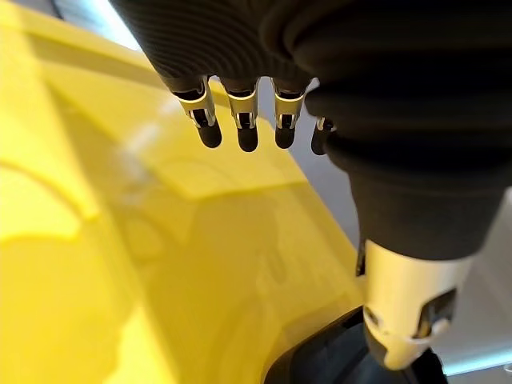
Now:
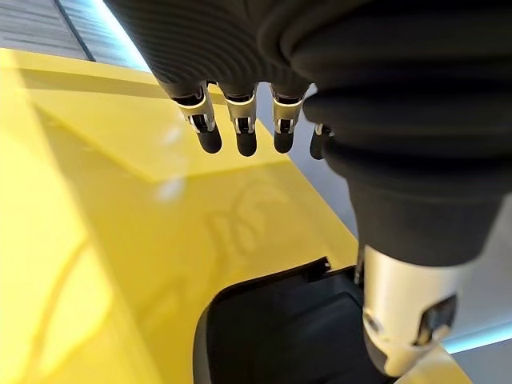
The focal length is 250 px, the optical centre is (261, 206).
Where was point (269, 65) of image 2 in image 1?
on the gripper
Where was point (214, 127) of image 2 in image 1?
on the gripper
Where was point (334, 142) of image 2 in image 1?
on the gripper
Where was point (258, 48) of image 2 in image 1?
on the gripper
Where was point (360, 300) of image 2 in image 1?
hidden
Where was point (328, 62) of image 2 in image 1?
on the gripper
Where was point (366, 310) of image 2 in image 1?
on the gripper
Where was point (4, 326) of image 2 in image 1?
out of view
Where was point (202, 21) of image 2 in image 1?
on the gripper
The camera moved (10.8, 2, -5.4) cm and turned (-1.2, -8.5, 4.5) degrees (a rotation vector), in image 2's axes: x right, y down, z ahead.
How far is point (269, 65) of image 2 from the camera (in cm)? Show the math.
Same point in image 1: it moves with the camera, so can't triangulate
Depth ≈ 7.5 cm
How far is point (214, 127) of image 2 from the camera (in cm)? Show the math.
Same point in image 1: it moves with the camera, so can't triangulate
Depth ≈ 16.7 cm
